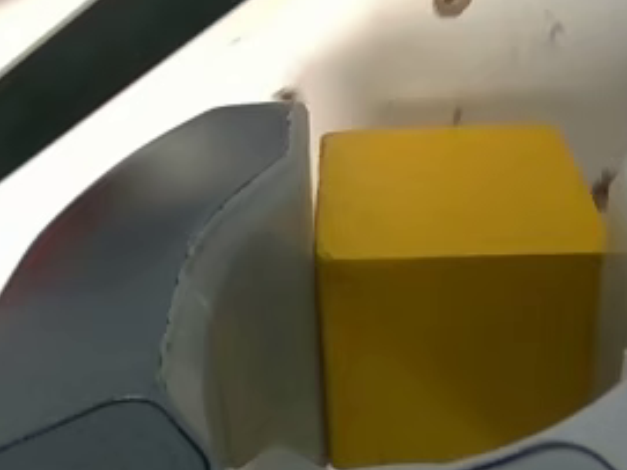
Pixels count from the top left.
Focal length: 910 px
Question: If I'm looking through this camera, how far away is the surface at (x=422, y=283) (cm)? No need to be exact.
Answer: 11 centimetres

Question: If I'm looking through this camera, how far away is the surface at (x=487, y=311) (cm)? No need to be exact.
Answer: 12 centimetres

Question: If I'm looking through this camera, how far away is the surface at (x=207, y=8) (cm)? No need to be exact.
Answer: 18 centimetres

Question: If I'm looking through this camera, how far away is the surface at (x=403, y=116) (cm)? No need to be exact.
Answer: 19 centimetres

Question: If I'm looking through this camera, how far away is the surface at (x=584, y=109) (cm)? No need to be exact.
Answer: 18 centimetres

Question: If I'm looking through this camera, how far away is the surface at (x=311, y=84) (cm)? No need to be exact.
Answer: 18 centimetres

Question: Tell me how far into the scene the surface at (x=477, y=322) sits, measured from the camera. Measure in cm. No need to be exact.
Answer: 12 centimetres

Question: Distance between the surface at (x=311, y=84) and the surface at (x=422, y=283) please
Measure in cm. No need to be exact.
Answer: 8 centimetres

